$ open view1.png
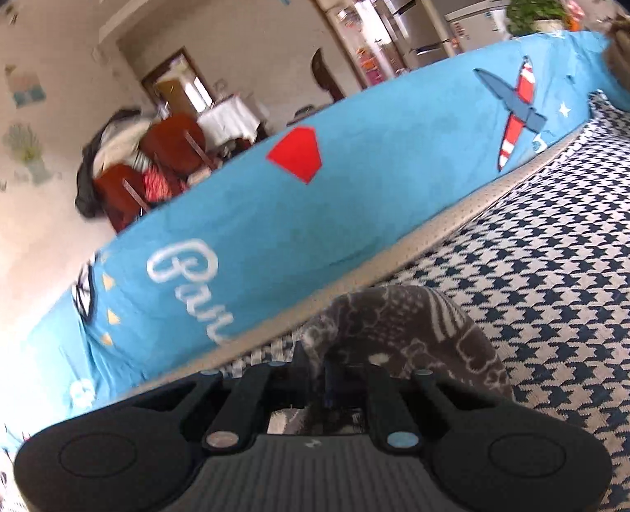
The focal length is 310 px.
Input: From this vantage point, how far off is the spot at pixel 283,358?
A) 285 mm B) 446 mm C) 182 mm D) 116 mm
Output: A) 285 mm
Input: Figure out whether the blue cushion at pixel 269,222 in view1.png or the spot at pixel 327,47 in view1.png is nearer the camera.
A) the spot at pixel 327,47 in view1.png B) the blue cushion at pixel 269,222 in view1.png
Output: B) the blue cushion at pixel 269,222 in view1.png
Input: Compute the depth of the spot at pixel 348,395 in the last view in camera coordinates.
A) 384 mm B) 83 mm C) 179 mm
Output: B) 83 mm
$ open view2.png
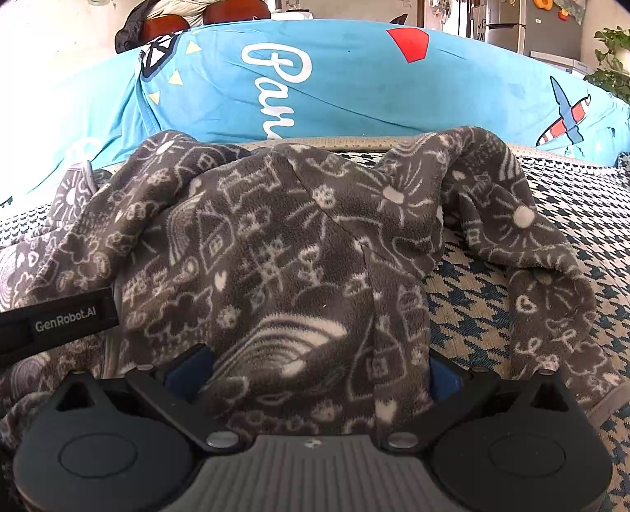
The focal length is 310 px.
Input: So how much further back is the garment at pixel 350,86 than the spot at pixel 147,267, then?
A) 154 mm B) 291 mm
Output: A) 154 mm
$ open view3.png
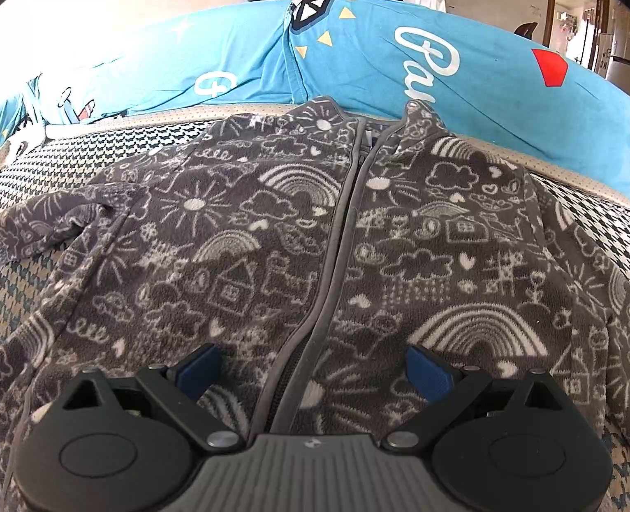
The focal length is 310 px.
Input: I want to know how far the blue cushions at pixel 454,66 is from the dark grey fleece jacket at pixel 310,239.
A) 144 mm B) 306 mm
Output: B) 306 mm
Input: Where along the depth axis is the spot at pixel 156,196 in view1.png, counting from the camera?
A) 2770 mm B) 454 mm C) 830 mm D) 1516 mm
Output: D) 1516 mm
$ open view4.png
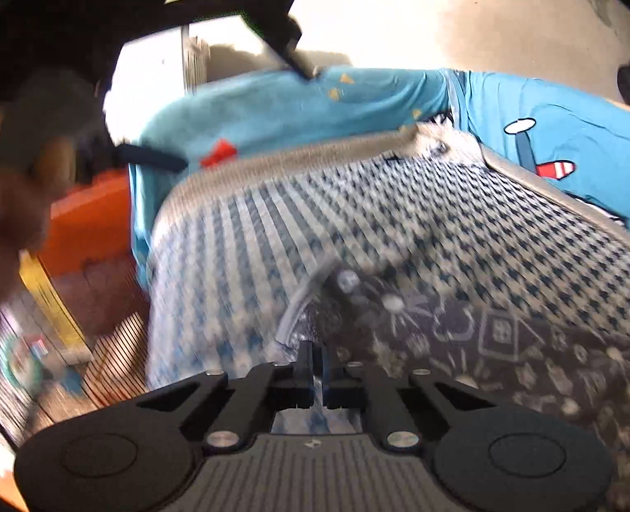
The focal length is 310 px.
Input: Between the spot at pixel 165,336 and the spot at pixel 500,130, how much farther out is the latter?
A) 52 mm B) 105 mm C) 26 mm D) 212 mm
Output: D) 212 mm
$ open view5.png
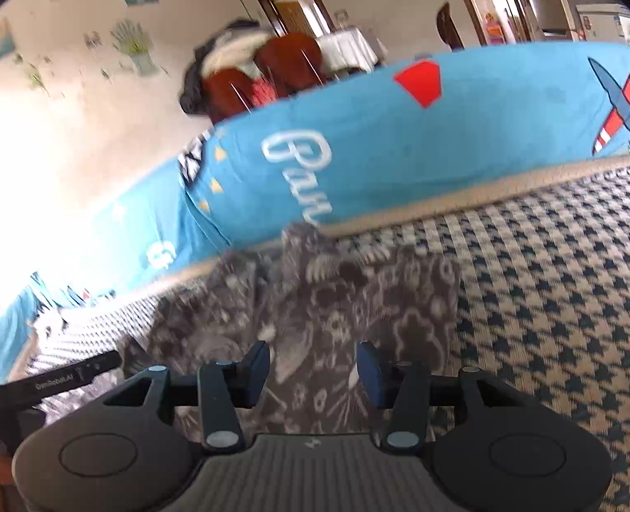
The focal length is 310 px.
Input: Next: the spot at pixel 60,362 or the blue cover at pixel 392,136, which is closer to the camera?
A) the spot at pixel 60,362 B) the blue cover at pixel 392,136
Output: B) the blue cover at pixel 392,136
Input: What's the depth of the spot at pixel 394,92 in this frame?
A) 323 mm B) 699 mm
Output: A) 323 mm
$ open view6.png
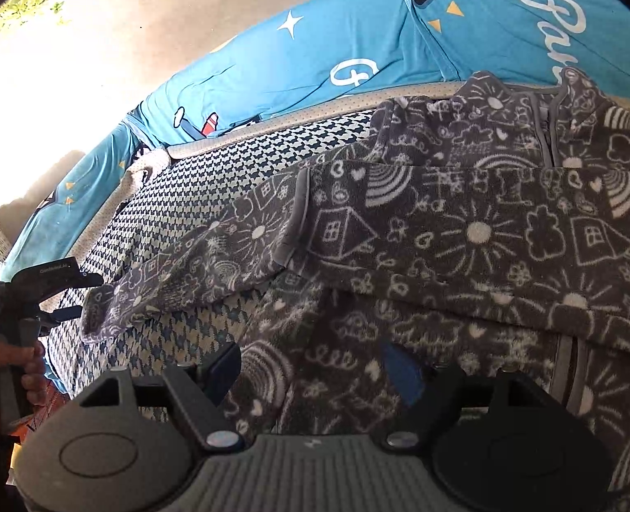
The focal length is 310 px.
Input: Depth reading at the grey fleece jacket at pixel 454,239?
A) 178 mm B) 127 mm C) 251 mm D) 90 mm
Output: A) 178 mm
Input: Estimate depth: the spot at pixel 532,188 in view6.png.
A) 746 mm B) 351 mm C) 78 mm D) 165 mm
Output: D) 165 mm
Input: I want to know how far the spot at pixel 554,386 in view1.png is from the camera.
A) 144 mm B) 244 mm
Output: A) 144 mm
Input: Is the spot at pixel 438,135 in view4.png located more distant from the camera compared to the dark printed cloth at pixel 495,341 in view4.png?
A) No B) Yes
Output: B) Yes
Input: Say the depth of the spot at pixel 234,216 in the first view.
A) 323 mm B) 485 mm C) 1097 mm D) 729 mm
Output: A) 323 mm
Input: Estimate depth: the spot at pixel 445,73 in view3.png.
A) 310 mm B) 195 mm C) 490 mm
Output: A) 310 mm
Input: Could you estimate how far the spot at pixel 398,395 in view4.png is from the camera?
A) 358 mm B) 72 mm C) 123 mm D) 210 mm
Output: B) 72 mm
